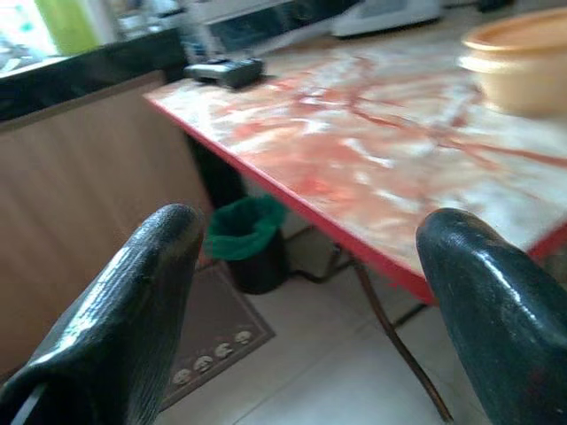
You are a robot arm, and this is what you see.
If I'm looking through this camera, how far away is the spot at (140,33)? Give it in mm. The image puts the spot at (140,33) at a depth of 1031 millimetres.
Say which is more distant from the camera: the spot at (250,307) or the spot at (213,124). Out of the spot at (250,307) and the spot at (213,124), the one further from the camera is the spot at (250,307).
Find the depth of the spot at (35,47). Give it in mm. In this image, the depth of the spot at (35,47) is roughly 1019 millimetres.
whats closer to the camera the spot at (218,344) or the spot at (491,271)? From the camera's viewpoint, the closer of the spot at (218,344) and the spot at (491,271) is the spot at (491,271).
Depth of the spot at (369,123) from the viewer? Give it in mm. The z-distance from the camera to the spot at (369,123) is 365 millimetres.
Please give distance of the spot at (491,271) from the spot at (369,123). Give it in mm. The spot at (491,271) and the spot at (369,123) sit about 316 millimetres from each other.
